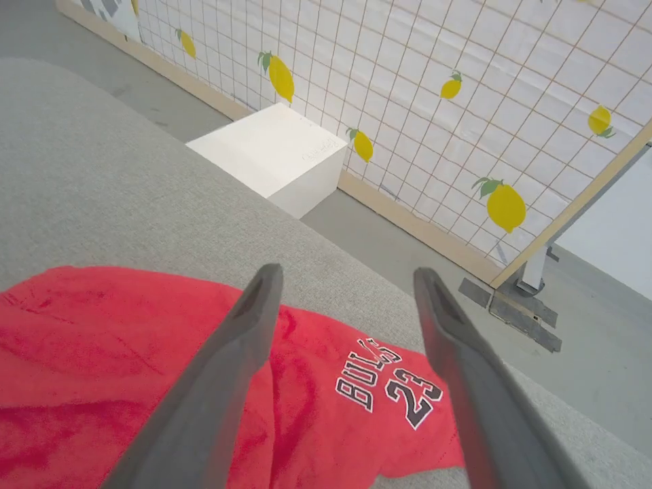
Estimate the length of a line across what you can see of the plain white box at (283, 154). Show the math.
Real size ≈ 29.1 cm
Edge pixels: (234, 121), (335, 190)
Size in the image = √((335 − 234)² + (190 − 121)²) = 122 px
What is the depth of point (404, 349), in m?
0.253
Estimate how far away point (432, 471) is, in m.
0.206
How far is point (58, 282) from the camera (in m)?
0.199
